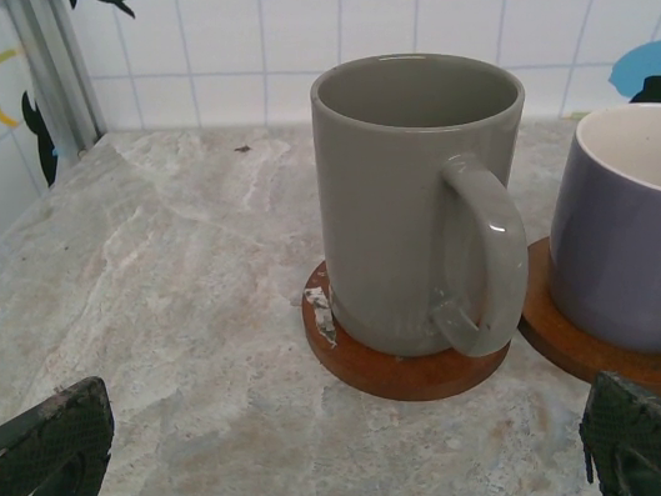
distance from the round brown coaster at pixel column 372, row 366 to the point at column 489, row 332 is roughly 7.6 cm
Measured in 3D, the distance from the grey cup at pixel column 416, row 200 to the purple cup at pixel column 647, row 225 is 9.0 cm.
The point at column 489, row 332 is at a depth of 16.3 cm.
The z-distance from the camera to the point at column 169, row 332 is 26.4 cm.
